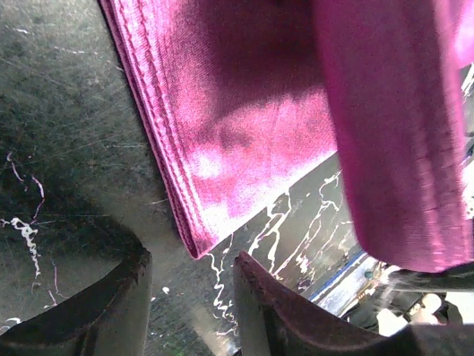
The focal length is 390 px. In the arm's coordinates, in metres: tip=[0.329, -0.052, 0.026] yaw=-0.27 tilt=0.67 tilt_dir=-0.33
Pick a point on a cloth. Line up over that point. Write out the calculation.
Cloth: at (241, 56)
Where the gripper would land: (177, 240)
Error right in the picture ~ 0.025 m
Error up in the picture ~ 0.069 m
Picture right, in the arm's axes = (cos(yaw), sin(yaw)) = (cos(-0.27), sin(-0.27)) = (0.964, -0.267)
Picture up, in the arm's axes = (-sin(yaw), cos(yaw)) = (0.267, 0.964)
Move = error right * picture right + error up * picture up = 0.025 * (0.964, -0.267) + 0.069 * (0.267, 0.964) = (0.043, 0.060) m
New position = tip + move = (0.329, -0.052) + (0.043, 0.060) = (0.372, 0.008) m
Length of the move = sqrt(0.043**2 + 0.060**2) = 0.074 m
Lined up already (within 0.02 m)? 0.074 >= 0.02, so no
